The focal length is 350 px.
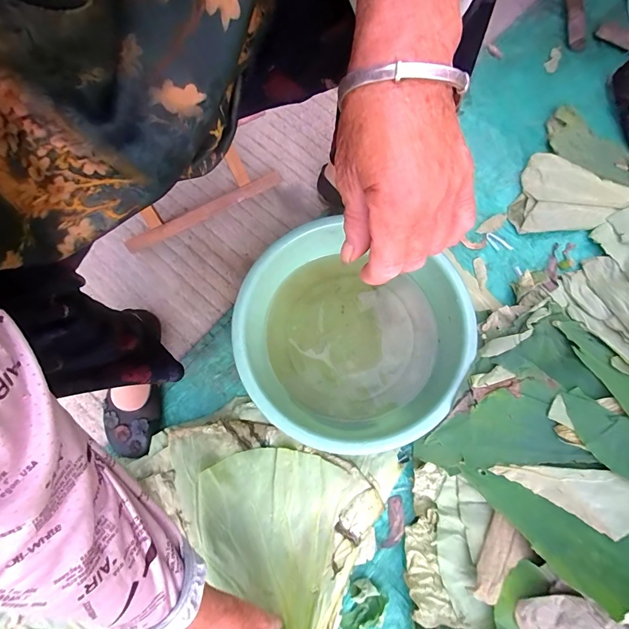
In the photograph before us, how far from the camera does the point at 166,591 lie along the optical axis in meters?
0.294

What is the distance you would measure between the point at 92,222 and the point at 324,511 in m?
0.467

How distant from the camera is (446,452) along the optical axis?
1.634 ft

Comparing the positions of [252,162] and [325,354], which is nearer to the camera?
[325,354]

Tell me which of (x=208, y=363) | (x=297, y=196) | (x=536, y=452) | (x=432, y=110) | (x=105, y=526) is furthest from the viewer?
(x=297, y=196)

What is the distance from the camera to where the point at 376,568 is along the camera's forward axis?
1.717 ft

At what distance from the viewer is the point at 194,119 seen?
0.234 metres

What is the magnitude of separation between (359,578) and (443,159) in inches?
22.50

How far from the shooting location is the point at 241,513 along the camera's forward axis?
0.501 m

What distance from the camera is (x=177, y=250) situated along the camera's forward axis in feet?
2.144

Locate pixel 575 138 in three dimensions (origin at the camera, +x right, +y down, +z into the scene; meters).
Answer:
(0.496, -0.335, 0.668)

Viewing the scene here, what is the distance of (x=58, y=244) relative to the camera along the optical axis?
0.231 metres

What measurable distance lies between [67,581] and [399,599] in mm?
472

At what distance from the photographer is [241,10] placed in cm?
20.9

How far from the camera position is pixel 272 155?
0.705 meters

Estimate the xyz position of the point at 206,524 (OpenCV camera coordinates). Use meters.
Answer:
(-0.148, 0.287, 0.480)

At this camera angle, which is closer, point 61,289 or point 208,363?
point 61,289

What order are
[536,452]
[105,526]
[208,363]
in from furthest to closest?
[208,363] → [536,452] → [105,526]

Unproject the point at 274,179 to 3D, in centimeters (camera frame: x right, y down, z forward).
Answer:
(-7.6, -25.7, 66.8)

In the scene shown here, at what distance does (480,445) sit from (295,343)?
0.313 m

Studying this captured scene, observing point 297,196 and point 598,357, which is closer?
point 598,357

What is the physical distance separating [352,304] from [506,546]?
40.3 cm

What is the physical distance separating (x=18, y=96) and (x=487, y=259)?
64.7cm
